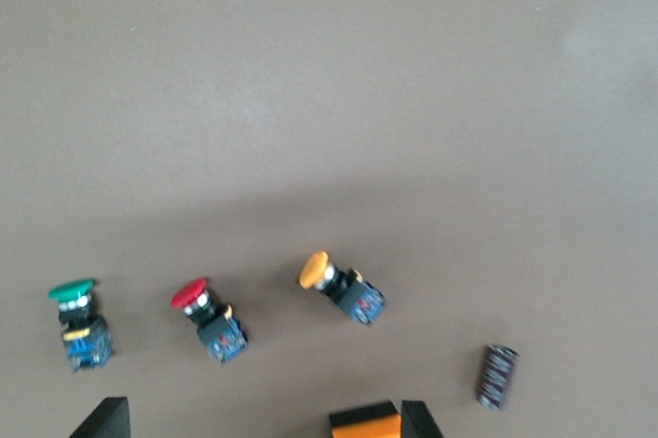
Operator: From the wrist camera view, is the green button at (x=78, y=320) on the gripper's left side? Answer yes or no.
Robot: Yes
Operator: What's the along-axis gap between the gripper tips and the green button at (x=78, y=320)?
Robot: Roughly 255 millimeters
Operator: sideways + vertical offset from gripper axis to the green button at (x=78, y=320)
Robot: 189 millimeters to the left / 39 millimeters down
